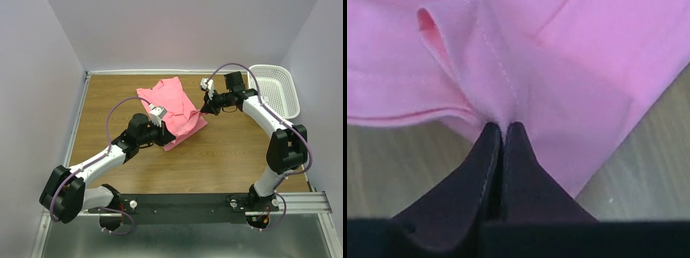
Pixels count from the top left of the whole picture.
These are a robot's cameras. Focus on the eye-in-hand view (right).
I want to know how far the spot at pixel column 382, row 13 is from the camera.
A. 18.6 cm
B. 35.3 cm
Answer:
A. 18.6 cm
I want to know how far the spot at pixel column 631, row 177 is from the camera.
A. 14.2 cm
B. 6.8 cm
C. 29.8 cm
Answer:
C. 29.8 cm
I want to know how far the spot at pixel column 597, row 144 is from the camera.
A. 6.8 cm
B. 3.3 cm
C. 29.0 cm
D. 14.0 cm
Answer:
C. 29.0 cm
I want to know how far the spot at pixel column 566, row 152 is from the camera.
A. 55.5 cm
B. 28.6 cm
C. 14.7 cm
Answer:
B. 28.6 cm
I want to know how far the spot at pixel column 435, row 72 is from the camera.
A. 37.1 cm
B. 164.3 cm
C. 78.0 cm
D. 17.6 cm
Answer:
D. 17.6 cm
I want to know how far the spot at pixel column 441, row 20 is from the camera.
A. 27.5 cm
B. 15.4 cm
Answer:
B. 15.4 cm
